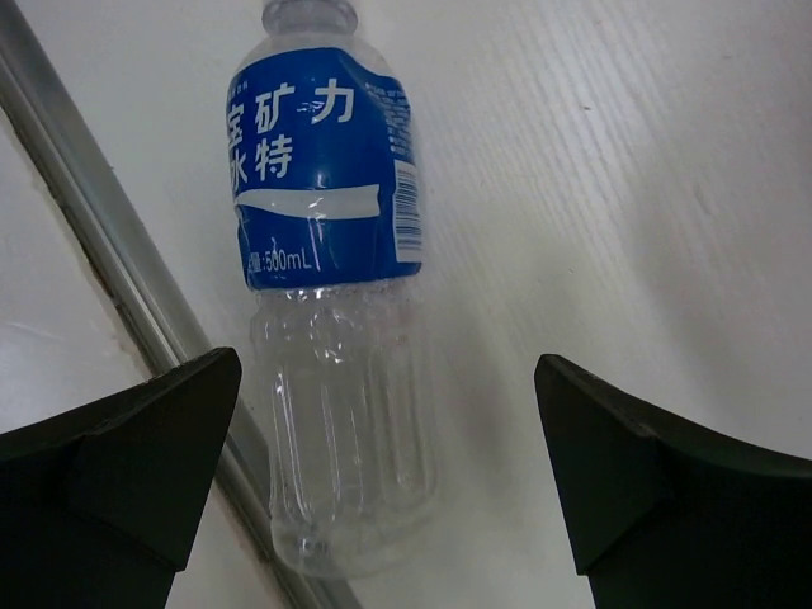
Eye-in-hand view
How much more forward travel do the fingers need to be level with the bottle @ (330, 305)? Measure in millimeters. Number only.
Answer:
18
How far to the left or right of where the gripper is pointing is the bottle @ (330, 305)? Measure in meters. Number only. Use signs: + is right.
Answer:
-0.02
